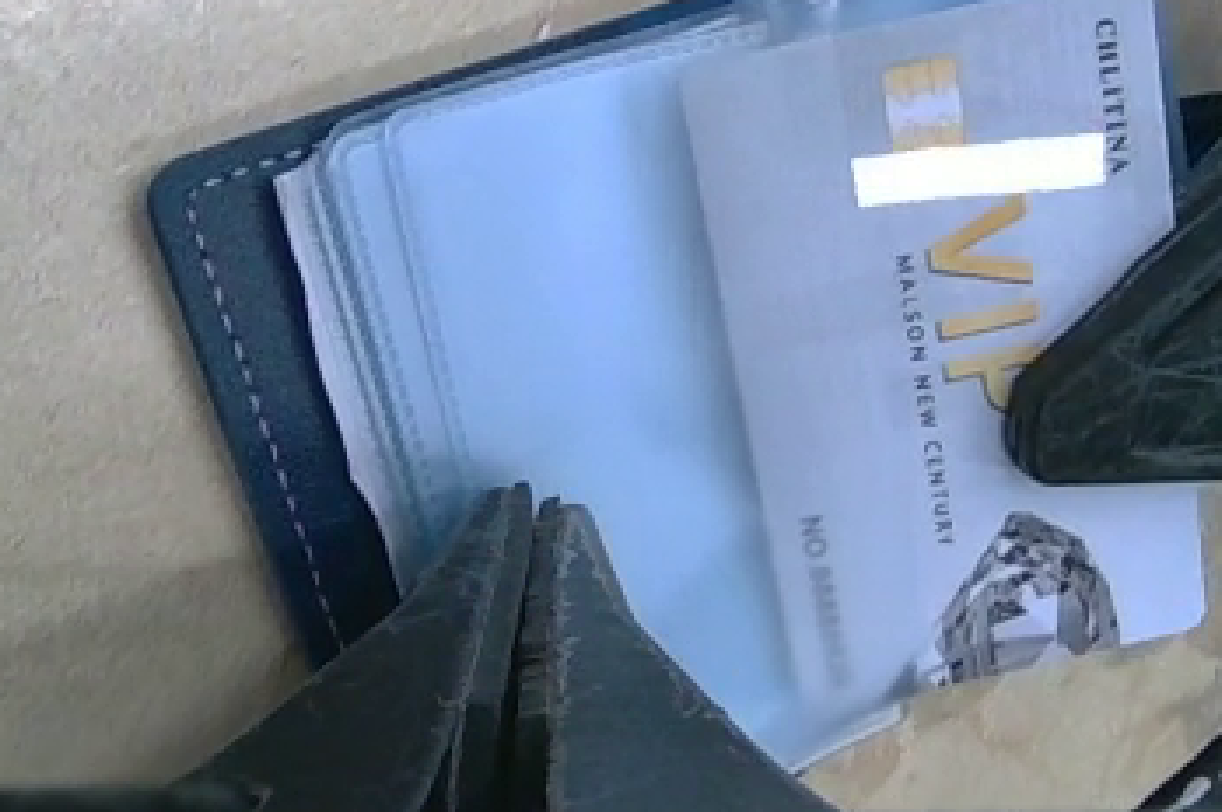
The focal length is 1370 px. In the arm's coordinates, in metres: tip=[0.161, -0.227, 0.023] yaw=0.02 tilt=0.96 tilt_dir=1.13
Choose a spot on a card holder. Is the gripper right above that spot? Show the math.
Card holder: at (215, 211)
Spot straight below the gripper: (478, 510)
Offset right in the image ~ -0.032 m
Offset up in the image ~ 0.034 m
Image right, in the arm's axes = (cos(yaw), sin(yaw)) = (cos(0.02), sin(0.02)) = (1.000, 0.020)
Image up, in the arm's axes = (-sin(yaw), cos(yaw)) = (-0.020, 1.000)
Move = offset right * image right + offset up * image up = -0.032 * (1.000, 0.020) + 0.034 * (-0.020, 1.000) = (-0.033, 0.033) m
Target = tip + move = (0.161, -0.227) + (-0.033, 0.033) = (0.128, -0.194) m
Length of the move = sqrt((-0.033)**2 + 0.033**2) = 0.047 m
Lined up (within 0.02 m)? 0.047 >= 0.02, so no
